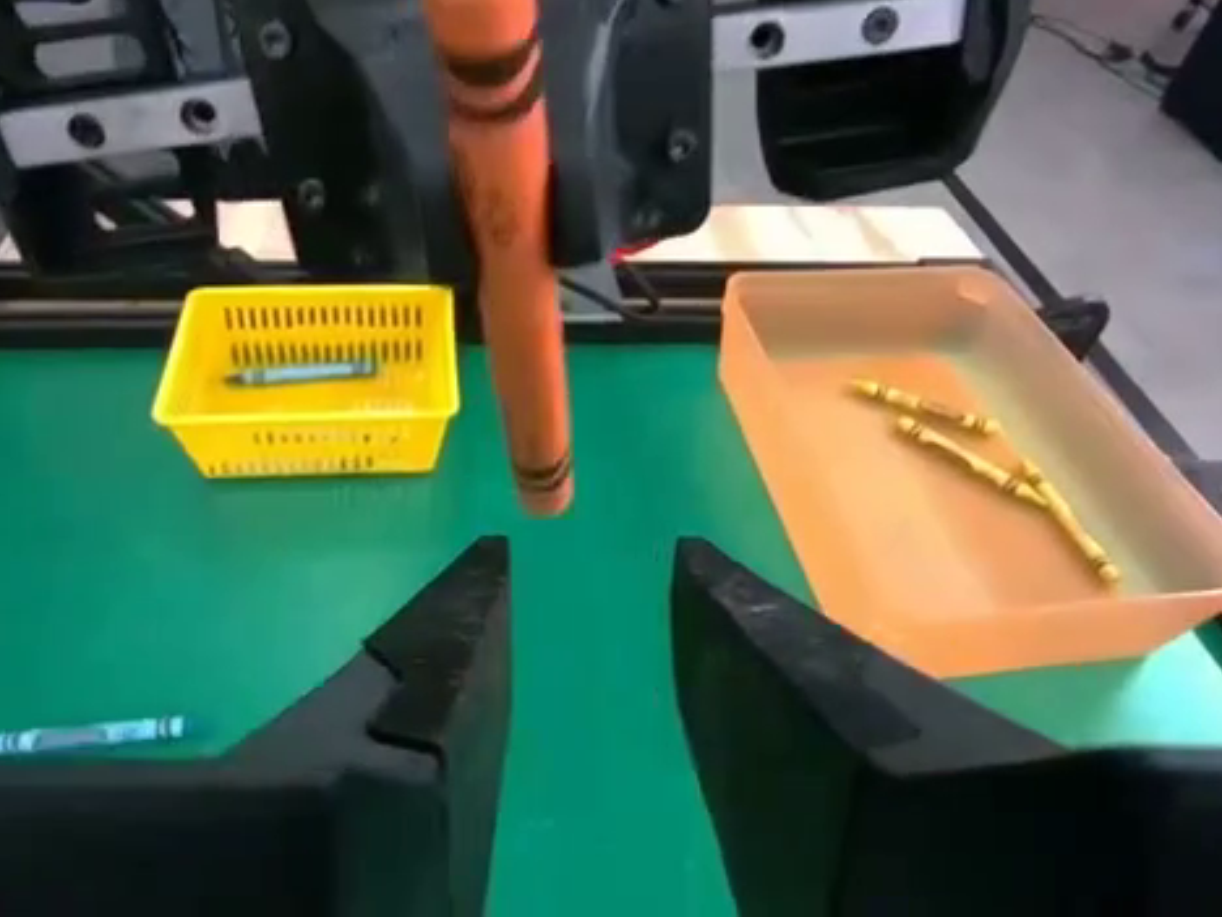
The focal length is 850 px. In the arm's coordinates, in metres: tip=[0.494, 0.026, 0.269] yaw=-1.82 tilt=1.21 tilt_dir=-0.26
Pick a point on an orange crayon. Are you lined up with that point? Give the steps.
Orange crayon: at (528, 380)
Where the gripper would land if it went straight down: below the picture
Gap right in the picture: about -0.011 m
Gap up in the picture: about 0.007 m
Picture right, in the arm's axes = (cos(yaw), sin(yaw)) = (cos(-1.82), sin(-1.82)) = (-0.247, -0.969)
Picture up, in the arm's axes = (-sin(yaw), cos(yaw)) = (0.969, -0.247)
Move = gap right * picture right + gap up * picture up = -0.011 * (-0.247, -0.969) + 0.007 * (0.969, -0.247) = (0.009, 0.009) m
New position = tip + move = (0.494, 0.026) + (0.009, 0.009) = (0.503, 0.035) m
Length of the move = sqrt(0.009^2 + 0.009^2) = 0.013 m
Lined up (within 0.02 m)? 0.013 < 0.02, so yes
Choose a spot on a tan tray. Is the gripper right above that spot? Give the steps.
Tan tray: at (946, 568)
Where the gripper would land if it went straight down: below the picture
Gap right in the picture: about 0.220 m
Gap up in the picture: about 0.225 m
Picture right, in the arm's axes = (cos(yaw), sin(yaw)) = (cos(-1.82), sin(-1.82)) = (-0.247, -0.969)
Picture up, in the arm's axes = (-sin(yaw), cos(yaw)) = (0.969, -0.247)
Move = gap right * picture right + gap up * picture up = 0.220 * (-0.247, -0.969) + 0.225 * (0.969, -0.247) = (0.164, -0.269) m
New position = tip + move = (0.494, 0.026) + (0.164, -0.269) = (0.658, -0.243) m
Length of the move = sqrt(0.164^2 + (-0.269)^2) = 0.315 m
Lined up (within 0.02 m)? 0.315 >= 0.02, so no
